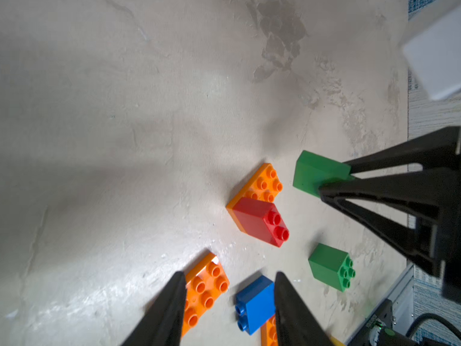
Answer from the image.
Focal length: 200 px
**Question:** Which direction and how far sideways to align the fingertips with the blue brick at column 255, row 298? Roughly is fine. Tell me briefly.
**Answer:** 1 inch right, approximately.

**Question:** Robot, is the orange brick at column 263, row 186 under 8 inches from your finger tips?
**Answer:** yep

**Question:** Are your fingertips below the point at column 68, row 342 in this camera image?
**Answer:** Nope.

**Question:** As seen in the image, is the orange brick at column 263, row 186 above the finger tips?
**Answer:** Yep.

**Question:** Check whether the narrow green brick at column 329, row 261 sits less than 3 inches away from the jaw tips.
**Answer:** nope

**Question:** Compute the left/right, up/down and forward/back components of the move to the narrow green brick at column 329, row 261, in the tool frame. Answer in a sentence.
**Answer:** Move the gripper 4.7 inches right, 4.6 inches down and 4.2 inches forward.

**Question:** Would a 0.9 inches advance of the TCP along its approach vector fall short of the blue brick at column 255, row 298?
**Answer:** yep

